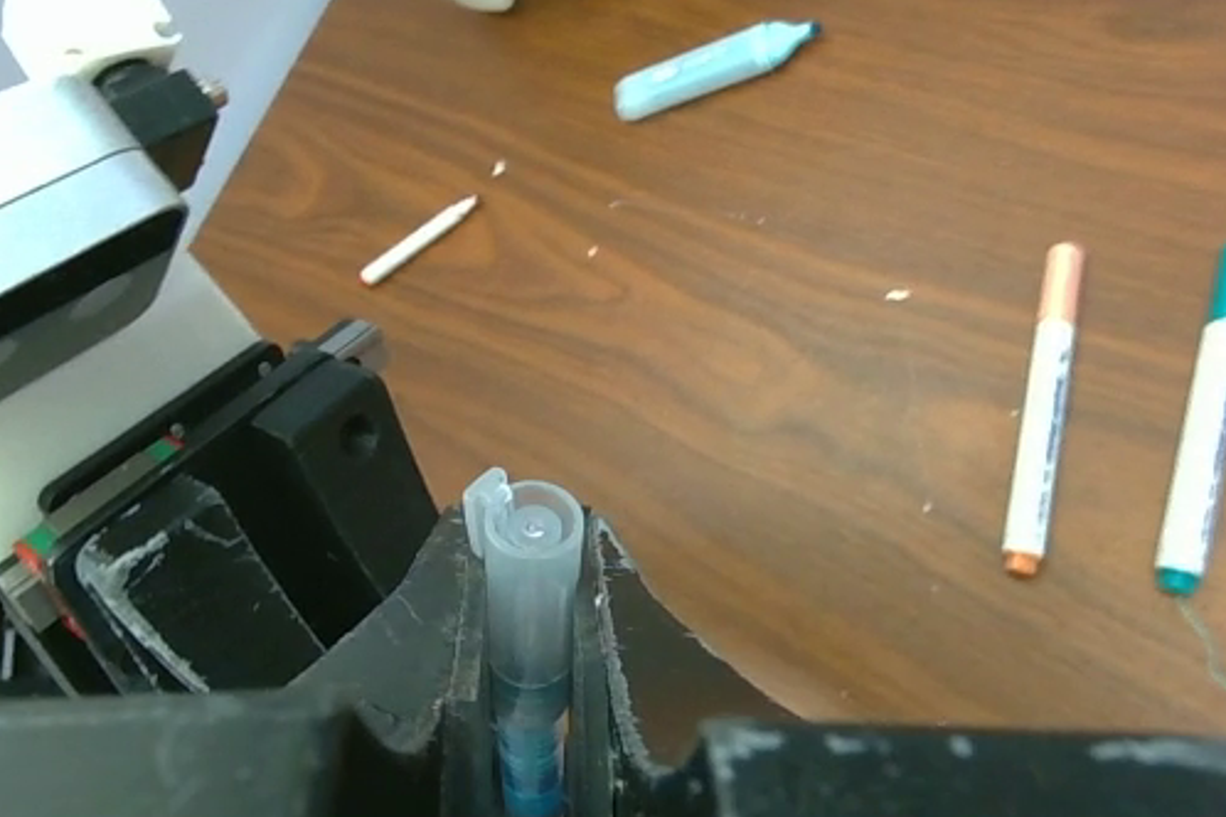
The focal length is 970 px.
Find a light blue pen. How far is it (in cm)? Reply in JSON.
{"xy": [715, 70], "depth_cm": 45.7}
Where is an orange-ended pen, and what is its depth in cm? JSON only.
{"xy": [1042, 409], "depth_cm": 34.3}
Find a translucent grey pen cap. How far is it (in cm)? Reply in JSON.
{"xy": [530, 572], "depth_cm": 10.9}
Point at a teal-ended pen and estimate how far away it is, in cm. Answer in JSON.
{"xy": [1205, 412], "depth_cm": 31.7}
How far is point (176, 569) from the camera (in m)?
0.145
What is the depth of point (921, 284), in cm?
38.7
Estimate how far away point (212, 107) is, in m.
0.141
